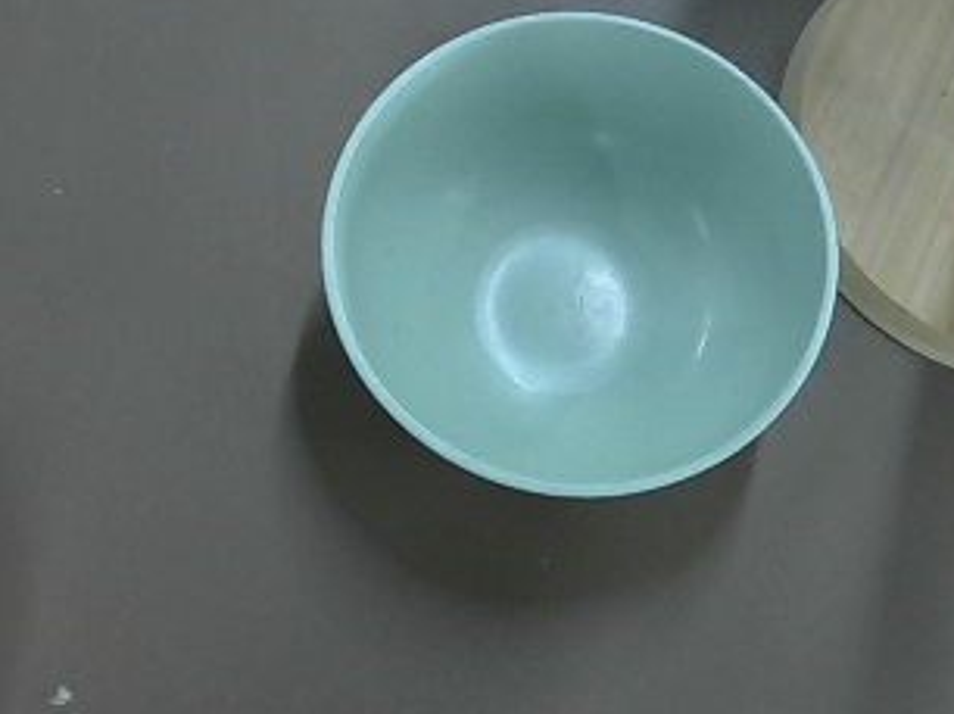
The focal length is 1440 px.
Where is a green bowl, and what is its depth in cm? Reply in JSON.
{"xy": [584, 229], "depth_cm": 42.5}
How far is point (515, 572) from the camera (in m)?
0.404
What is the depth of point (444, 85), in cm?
39.4
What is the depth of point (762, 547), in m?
0.410
